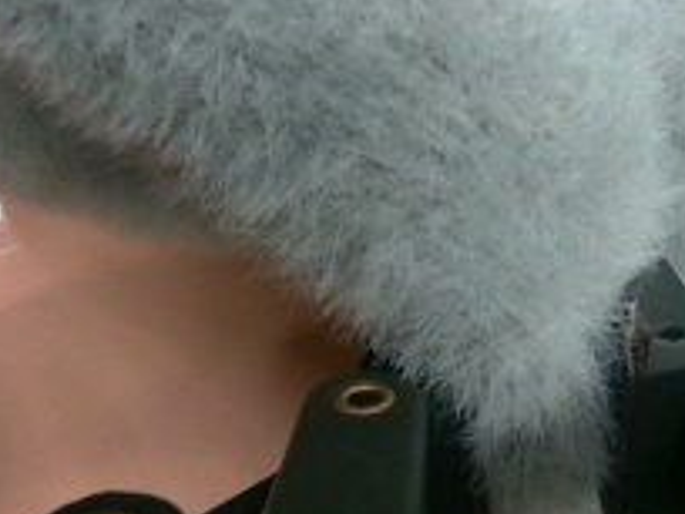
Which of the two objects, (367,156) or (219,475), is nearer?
(367,156)

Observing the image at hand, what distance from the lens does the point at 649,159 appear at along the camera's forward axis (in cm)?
8.1

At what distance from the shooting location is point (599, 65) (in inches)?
3.07

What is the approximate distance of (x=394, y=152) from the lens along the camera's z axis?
2.94 inches

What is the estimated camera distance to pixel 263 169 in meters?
0.076

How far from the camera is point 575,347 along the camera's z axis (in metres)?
0.078

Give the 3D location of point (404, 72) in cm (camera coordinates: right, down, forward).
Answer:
(0.6, -1.9, 7.3)

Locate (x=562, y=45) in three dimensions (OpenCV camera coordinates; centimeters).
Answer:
(2.4, -2.3, 7.6)

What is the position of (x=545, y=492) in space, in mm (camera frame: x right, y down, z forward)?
(23, 27, 80)

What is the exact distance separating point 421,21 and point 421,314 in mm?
30

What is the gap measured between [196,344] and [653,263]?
11.5cm

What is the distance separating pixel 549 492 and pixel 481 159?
38 millimetres

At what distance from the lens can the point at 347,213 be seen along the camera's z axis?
0.076 metres

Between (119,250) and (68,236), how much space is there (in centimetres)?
1.1

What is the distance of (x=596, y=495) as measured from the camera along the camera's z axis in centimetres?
8.0

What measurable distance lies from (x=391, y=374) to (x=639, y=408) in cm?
2.7

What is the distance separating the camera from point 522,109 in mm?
76

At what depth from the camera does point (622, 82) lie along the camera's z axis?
79 millimetres

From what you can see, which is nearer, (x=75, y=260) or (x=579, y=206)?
(x=579, y=206)

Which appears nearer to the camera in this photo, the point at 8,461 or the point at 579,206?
the point at 579,206
